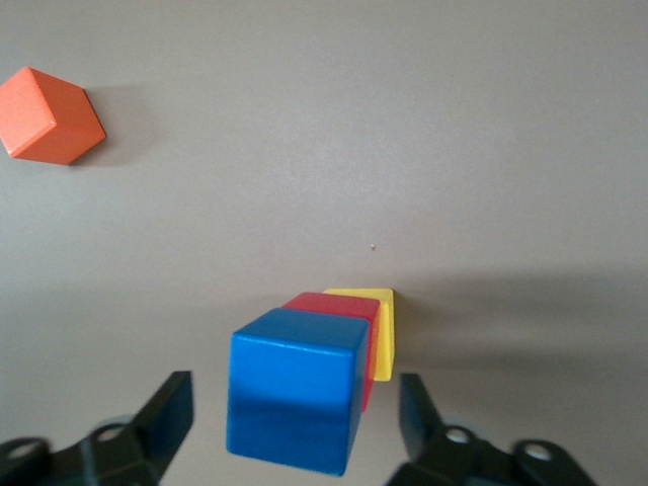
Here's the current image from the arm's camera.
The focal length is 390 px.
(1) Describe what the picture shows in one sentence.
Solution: A black gripper is positioned around a stack of blue, red and yellow blocks on a plain grey surface, with an orange block off to the upper left.
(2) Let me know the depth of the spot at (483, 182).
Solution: 265 millimeters
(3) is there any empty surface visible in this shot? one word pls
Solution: Yes
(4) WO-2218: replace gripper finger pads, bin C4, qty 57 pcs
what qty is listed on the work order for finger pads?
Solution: 57 pcs
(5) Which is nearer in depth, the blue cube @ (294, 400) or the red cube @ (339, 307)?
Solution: The blue cube
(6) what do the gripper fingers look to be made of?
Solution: Black plastic or painted metal
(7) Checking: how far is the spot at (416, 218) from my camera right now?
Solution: 277 millimeters
